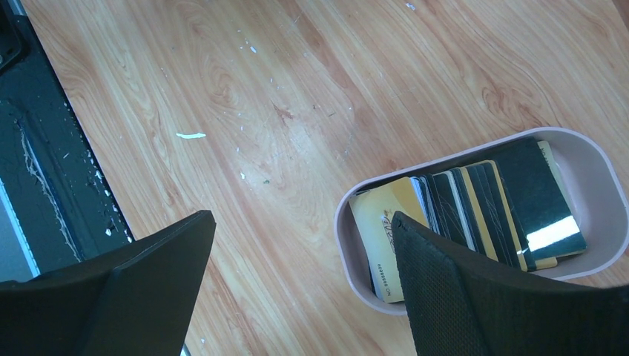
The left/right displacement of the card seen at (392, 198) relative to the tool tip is 7 centimetres to the right.
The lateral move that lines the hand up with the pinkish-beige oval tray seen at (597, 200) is 21 centimetres to the right.
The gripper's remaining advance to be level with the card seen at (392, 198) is 6 centimetres.
